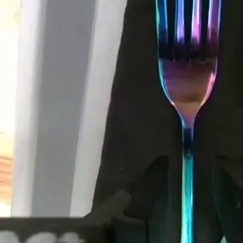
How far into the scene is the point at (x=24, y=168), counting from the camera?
13.0 centimeters
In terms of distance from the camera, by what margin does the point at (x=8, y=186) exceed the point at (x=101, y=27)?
5.1 centimeters
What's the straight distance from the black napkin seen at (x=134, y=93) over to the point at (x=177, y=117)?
2.3 centimeters
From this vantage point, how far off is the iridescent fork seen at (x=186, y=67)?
11.4 centimeters
